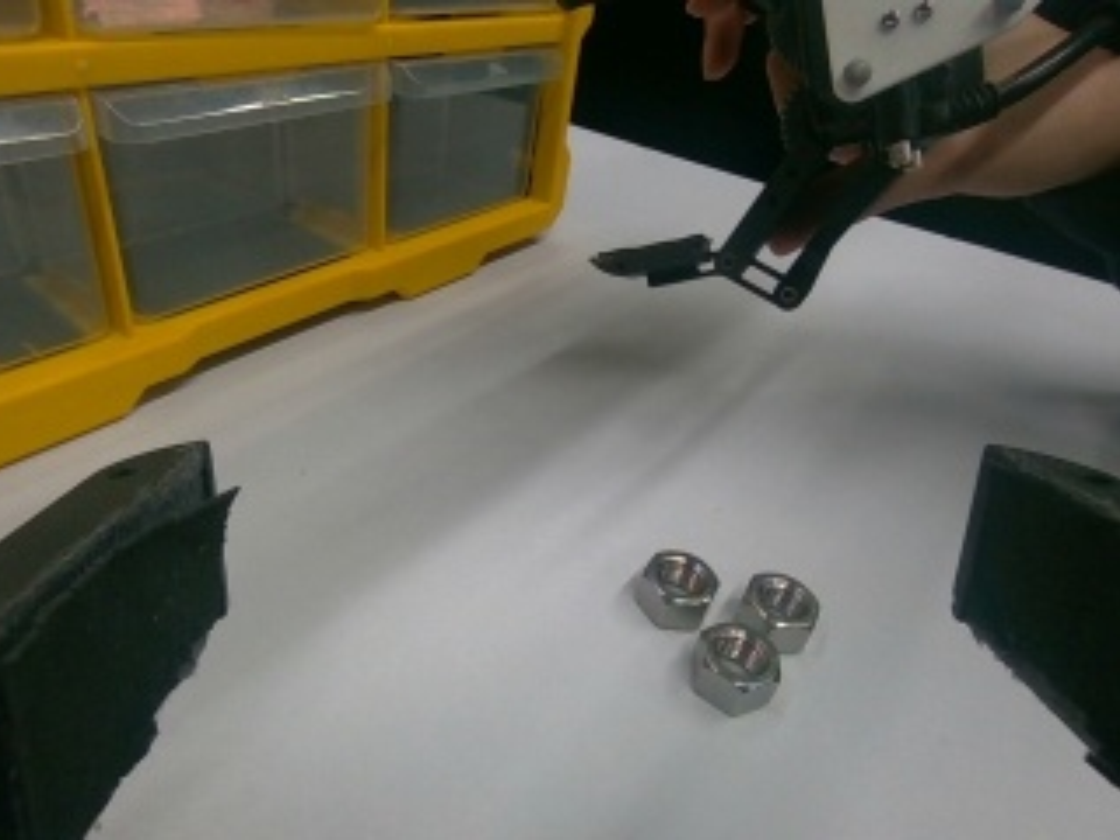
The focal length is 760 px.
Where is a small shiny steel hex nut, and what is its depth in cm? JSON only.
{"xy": [775, 610], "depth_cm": 21.6}
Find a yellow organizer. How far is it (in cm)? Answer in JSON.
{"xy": [43, 71], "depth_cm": 20.8}
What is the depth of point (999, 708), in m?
0.216
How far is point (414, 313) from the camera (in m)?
0.359
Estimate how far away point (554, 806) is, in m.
0.177
